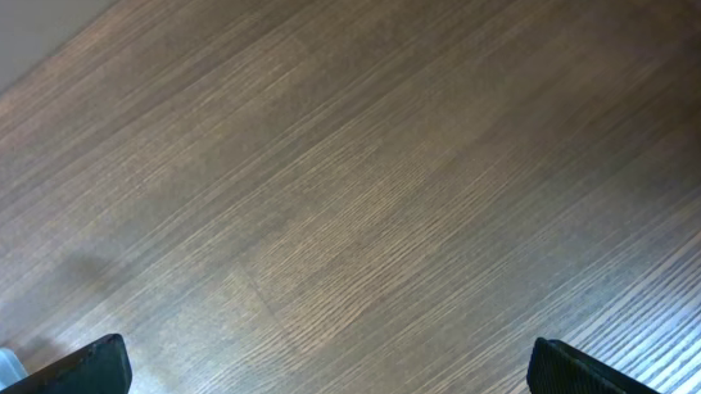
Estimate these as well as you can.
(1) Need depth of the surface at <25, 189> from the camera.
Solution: 38.4 cm.
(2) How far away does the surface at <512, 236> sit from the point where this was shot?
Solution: 35.0 cm.
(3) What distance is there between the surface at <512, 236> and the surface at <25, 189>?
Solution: 44.8 cm.
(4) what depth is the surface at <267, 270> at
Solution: 35.7 cm.
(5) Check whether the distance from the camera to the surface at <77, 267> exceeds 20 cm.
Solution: Yep.
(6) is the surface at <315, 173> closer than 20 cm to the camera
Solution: Nope.
